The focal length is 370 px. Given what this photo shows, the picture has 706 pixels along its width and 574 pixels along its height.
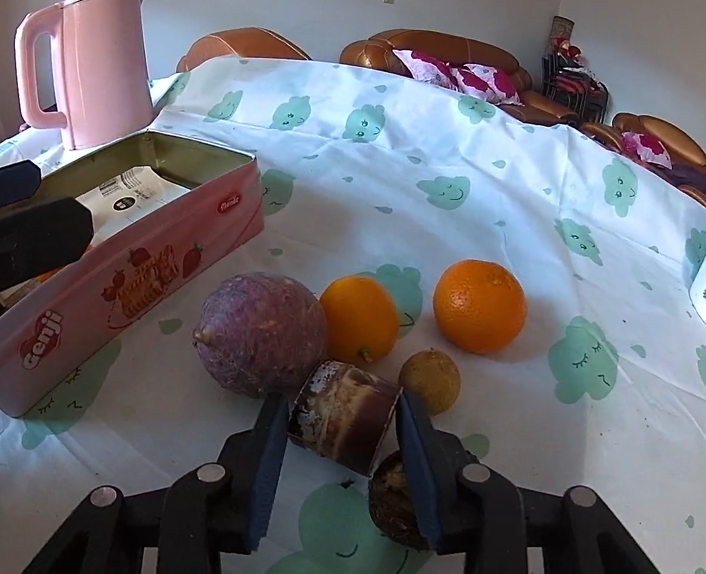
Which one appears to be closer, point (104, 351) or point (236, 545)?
point (236, 545)

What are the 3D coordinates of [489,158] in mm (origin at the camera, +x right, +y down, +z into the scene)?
(138, -131, 339)

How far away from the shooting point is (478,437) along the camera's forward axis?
13.6 cm

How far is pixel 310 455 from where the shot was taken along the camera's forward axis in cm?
12.6

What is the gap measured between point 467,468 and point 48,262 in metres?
0.12

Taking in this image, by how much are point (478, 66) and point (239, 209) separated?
3170 mm

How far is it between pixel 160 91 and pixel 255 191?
41.7 centimetres

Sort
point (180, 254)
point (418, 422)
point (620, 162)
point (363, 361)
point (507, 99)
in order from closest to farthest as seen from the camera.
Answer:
point (418, 422), point (363, 361), point (180, 254), point (620, 162), point (507, 99)

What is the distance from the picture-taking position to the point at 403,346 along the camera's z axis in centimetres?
17.0

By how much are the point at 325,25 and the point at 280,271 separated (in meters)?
2.75

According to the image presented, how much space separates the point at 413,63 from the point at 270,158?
2.36 metres

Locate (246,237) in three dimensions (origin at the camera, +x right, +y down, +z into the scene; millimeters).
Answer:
(-65, -31, 219)

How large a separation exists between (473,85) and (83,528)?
2927 mm

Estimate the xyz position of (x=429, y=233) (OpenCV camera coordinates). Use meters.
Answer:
(0.052, -0.037, 0.245)

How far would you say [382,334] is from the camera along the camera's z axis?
0.15 meters

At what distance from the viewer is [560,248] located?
0.797 feet

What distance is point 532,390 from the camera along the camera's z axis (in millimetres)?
153

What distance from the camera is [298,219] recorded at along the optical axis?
241mm

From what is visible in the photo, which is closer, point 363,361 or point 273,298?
point 273,298

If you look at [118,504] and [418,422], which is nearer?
[118,504]

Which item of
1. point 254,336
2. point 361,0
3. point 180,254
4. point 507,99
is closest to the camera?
point 254,336

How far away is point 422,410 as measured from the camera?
103mm

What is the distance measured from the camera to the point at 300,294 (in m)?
0.13
